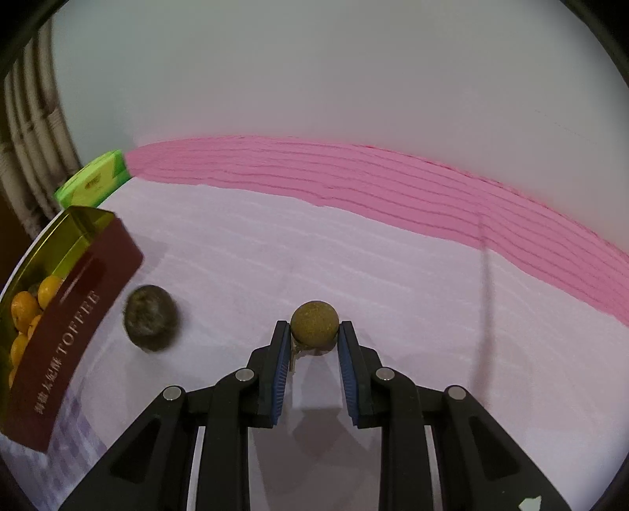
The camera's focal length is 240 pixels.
- the small brown round fruit near (x=314, y=323) to the dark wrinkled fruit near (x=150, y=318) dist: 10.2cm
- closest to lens, the tablecloth near (x=354, y=256) or the small brown round fruit near (x=314, y=323): The small brown round fruit
- camera-to-point at (x=315, y=150) distance: 28.8cm
- the point at (x=229, y=262) depth: 17.4cm
